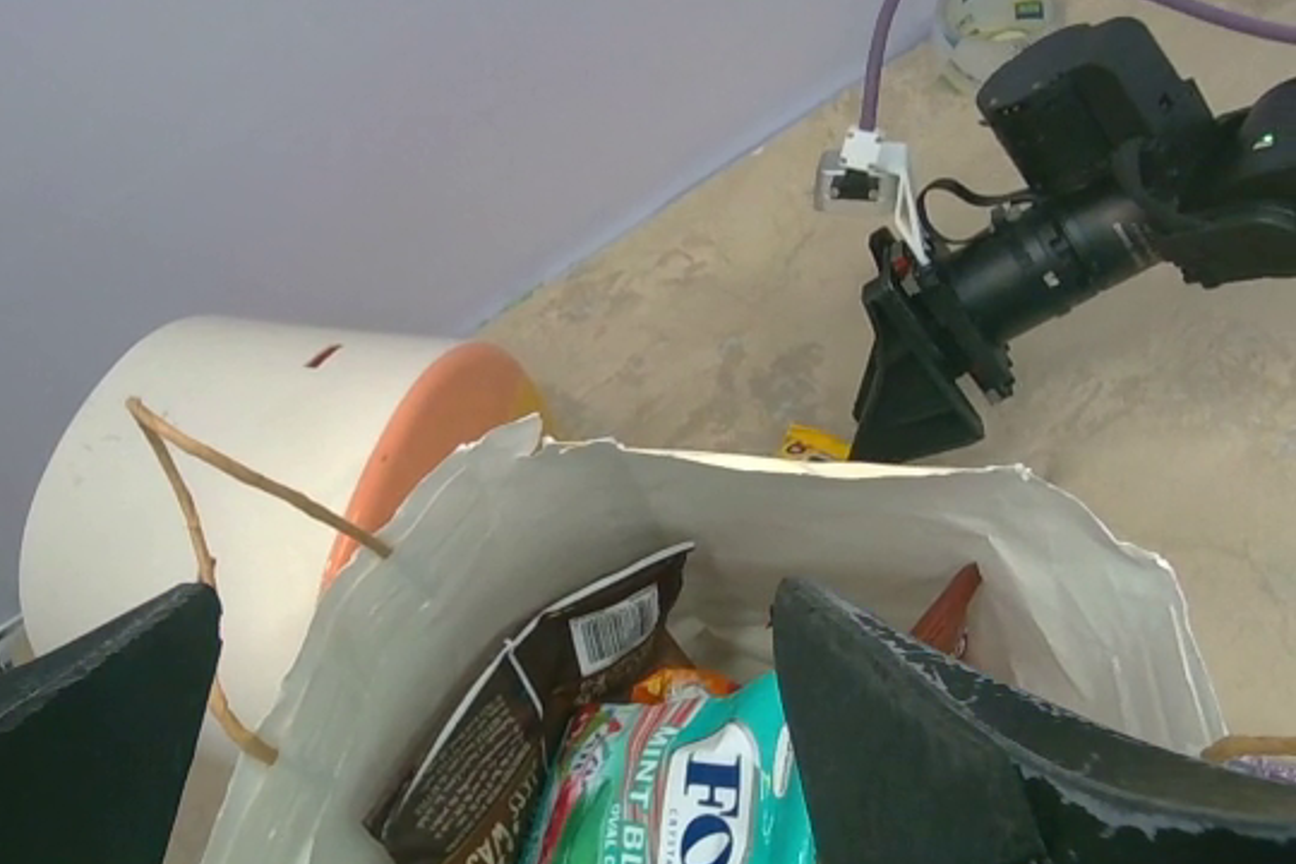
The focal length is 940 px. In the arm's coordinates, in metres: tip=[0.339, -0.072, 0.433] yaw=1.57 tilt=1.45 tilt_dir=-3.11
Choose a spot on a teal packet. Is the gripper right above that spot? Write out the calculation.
Teal packet: pixel (690, 843)
Going straight down, the gripper lands at: (660, 846)
Error right in the image ≈ 0.009 m
Error up in the image ≈ 0.000 m
Image right, in the arm's axes = (cos(yaw), sin(yaw)) = (cos(1.57), sin(1.57)) = (0.001, 1.000)
Image up, in the arm's axes = (-sin(yaw), cos(yaw)) = (-1.000, 0.001)
Move = error right · image right + error up · image up = 0.009 · (0.001, 1.000) + 0.000 · (-1.000, 0.001) = (0.000, 0.009) m
Target = tip + move = (0.339, -0.072) + (0.000, 0.009) = (0.339, -0.063) m
Distance to move = √(0.000² + 0.009²) = 0.009 m
Lined up (within 0.02 m)? 0.009 < 0.02, so yes
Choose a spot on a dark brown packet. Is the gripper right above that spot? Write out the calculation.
Dark brown packet: pixel (498, 733)
Going straight down, the gripper lands at: (660, 846)
Error right in the image ≈ -0.062 m
Error up in the image ≈ 0.049 m
Image right, in the arm's axes = (cos(yaw), sin(yaw)) = (cos(1.57), sin(1.57)) = (0.001, 1.000)
Image up, in the arm's axes = (-sin(yaw), cos(yaw)) = (-1.000, 0.001)
Move = error right · image right + error up · image up = -0.062 · (0.001, 1.000) + 0.049 · (-1.000, 0.001) = (-0.049, -0.062) m
Target = tip + move = (0.339, -0.072) + (-0.049, -0.062) = (0.290, -0.134) m
Distance to move = √((-0.049)² + (-0.062)²) = 0.079 m
Lined up (within 0.02 m)? 0.079 ≥ 0.02, so no
